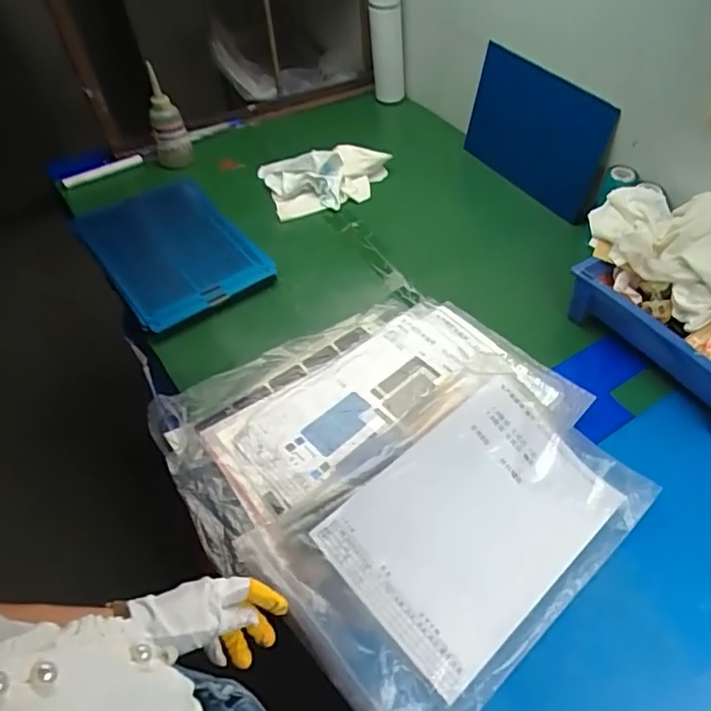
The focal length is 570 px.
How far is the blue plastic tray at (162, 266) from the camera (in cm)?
87.0
